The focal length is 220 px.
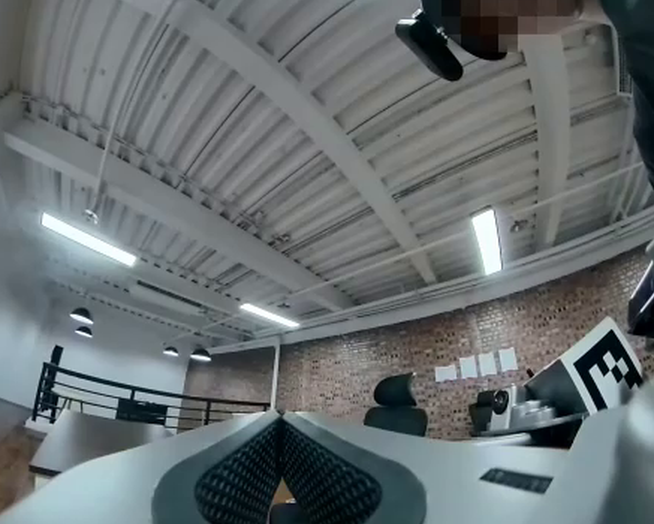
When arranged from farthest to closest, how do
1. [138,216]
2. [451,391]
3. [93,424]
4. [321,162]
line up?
[451,391] > [138,216] > [321,162] > [93,424]

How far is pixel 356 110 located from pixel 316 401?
15.485ft

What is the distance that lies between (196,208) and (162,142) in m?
0.80

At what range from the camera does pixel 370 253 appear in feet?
10.97

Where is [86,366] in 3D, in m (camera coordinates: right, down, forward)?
(-6.307, 2.579, 3.498)

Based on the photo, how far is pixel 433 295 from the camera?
361.4cm

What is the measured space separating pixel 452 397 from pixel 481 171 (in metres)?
3.01

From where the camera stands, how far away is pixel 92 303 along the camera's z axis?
4.23 m

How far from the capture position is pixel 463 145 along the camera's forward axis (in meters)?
1.95

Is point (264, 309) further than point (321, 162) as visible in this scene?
Yes

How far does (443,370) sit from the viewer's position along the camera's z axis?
3.19 m

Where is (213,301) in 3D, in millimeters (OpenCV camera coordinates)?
(-2285, 768, 4131)

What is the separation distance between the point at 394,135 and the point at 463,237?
176.9cm

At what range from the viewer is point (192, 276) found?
3.70m

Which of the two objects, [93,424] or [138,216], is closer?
[93,424]

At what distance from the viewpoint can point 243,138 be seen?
1.83m

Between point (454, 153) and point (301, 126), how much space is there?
146.0cm

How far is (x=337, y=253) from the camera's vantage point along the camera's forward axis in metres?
3.34

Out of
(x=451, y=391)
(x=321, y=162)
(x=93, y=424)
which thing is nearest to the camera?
(x=93, y=424)

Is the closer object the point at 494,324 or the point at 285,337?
the point at 494,324

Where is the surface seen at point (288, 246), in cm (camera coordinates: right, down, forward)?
(-53.8, -22.8, 314.9)

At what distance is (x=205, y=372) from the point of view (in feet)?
20.42

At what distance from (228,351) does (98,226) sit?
517.0cm
